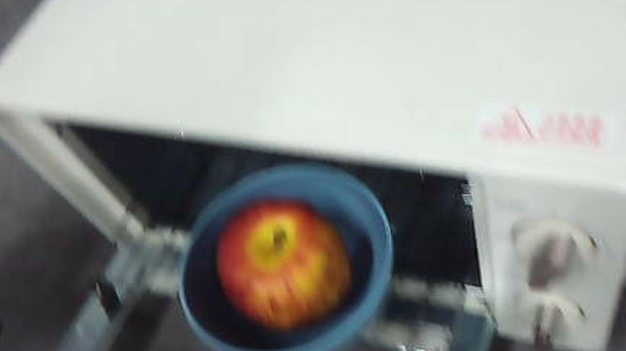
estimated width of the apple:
7.0cm
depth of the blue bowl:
36.7cm
